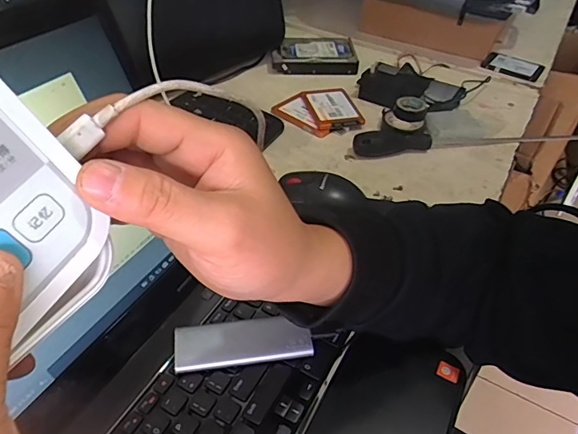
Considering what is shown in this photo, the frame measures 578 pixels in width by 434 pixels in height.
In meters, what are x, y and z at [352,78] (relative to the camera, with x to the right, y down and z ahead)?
(0.102, -0.223, 0.733)

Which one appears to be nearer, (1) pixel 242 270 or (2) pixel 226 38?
(1) pixel 242 270

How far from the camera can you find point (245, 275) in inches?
7.74

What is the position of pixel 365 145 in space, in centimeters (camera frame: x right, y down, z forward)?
(9.7, -9.1, 57.7)

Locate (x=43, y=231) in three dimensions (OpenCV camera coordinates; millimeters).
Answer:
(-90, 5, 167)

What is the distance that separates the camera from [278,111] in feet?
2.152

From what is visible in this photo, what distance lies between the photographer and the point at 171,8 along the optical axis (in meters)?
0.649

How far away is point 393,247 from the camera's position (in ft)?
0.952

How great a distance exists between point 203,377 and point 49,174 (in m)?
0.220

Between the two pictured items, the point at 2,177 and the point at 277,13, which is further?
the point at 277,13

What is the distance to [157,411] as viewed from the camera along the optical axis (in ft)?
1.042

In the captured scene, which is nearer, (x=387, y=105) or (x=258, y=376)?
(x=258, y=376)

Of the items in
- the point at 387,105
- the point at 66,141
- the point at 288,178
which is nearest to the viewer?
the point at 66,141

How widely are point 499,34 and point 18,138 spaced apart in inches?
35.82

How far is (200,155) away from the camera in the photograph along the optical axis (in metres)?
0.201

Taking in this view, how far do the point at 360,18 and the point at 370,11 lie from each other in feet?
0.128

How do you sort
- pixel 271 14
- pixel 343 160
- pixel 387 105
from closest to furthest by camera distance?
pixel 343 160
pixel 387 105
pixel 271 14

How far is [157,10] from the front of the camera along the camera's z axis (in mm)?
637

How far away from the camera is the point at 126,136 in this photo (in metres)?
0.197

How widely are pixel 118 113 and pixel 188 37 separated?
0.548 meters

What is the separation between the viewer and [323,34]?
0.879 meters

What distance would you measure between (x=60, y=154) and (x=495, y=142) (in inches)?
22.08

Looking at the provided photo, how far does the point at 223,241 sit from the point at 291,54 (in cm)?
63.9
